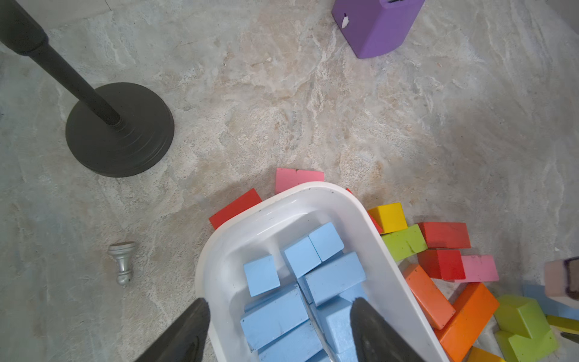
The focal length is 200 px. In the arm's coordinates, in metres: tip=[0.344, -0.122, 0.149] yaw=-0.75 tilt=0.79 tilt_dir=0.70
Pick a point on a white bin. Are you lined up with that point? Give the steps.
White bin: at (268, 227)
Going straight down, the gripper lands at: (268, 281)
Error right in the image ≈ 0.000 m
Error up in the image ≈ 0.052 m
Image right, in the arm's axes = (cos(yaw), sin(yaw)) = (cos(-0.75), sin(-0.75)) = (0.732, -0.682)
Image up, in the arm's axes = (-sin(yaw), cos(yaw)) = (0.682, 0.732)
Move = error right × image right + error up × image up = 0.000 × (0.732, -0.682) + 0.052 × (0.682, 0.732) = (0.035, 0.038) m
Target = tip + move = (0.344, -0.122) + (0.035, 0.038) = (0.379, -0.084) m
Length of the move = √(0.035² + 0.038²) = 0.052 m
Lined up (within 0.02 m)? 0.052 ≥ 0.02, so no
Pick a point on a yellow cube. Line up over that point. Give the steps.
Yellow cube: at (387, 214)
Going straight down, the gripper lands at: (268, 281)
Error right in the image ≈ 0.136 m
Error up in the image ≈ 0.064 m
Image right, in the arm's axes = (cos(yaw), sin(yaw)) = (cos(-0.75), sin(-0.75)) = (0.732, -0.682)
Image up, in the arm's axes = (-sin(yaw), cos(yaw)) = (0.682, 0.732)
Move = error right × image right + error up × image up = 0.136 × (0.732, -0.682) + 0.064 × (0.682, 0.732) = (0.143, -0.046) m
Target = tip + move = (0.344, -0.122) + (0.143, -0.046) = (0.487, -0.168) m
Length of the move = √(0.143² + (-0.046)²) = 0.150 m
Already lined up (within 0.02 m)? 0.150 ≥ 0.02, so no
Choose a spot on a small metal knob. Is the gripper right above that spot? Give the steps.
Small metal knob: at (121, 250)
Going straight down, the gripper lands at: (268, 281)
Error right in the image ≈ -0.141 m
Error up in the image ≈ 0.028 m
Image right, in the arm's axes = (cos(yaw), sin(yaw)) = (cos(-0.75), sin(-0.75)) = (0.732, -0.682)
Image up, in the arm's axes = (-sin(yaw), cos(yaw)) = (0.682, 0.732)
Move = error right × image right + error up × image up = -0.141 × (0.732, -0.682) + 0.028 × (0.682, 0.732) = (-0.084, 0.117) m
Target = tip + move = (0.344, -0.122) + (-0.084, 0.117) = (0.260, -0.005) m
Length of the move = √((-0.084)² + 0.117²) = 0.144 m
Lined up (within 0.02 m)? 0.144 ≥ 0.02, so no
